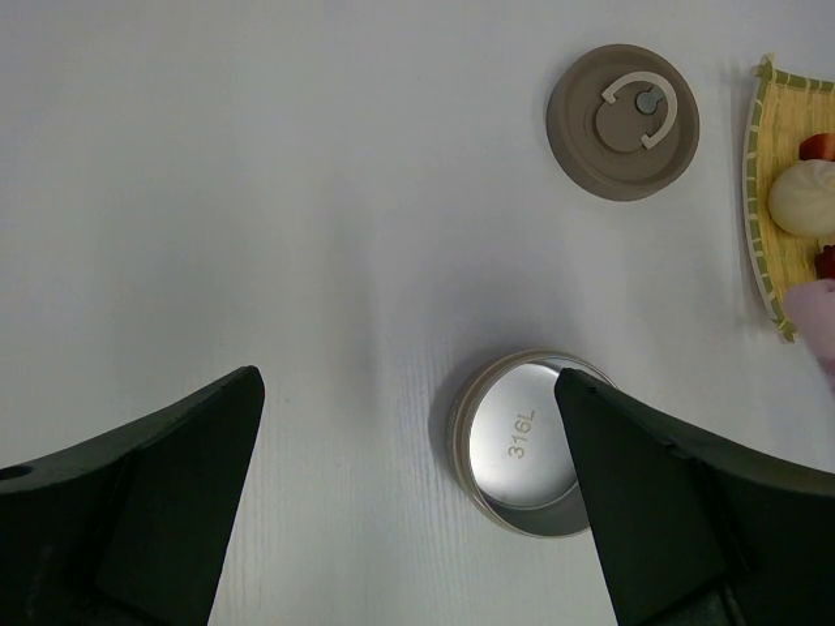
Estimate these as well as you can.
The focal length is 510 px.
Is the lid near (621,118) positioned to the left or right of the gripper in this frame?
Answer: The answer is right.
What is the depth gap between the gripper fingertips and the lid near (621,118), along the approach direction only? Roughly is fine.
Answer: Roughly 27 centimeters ahead of the tips.
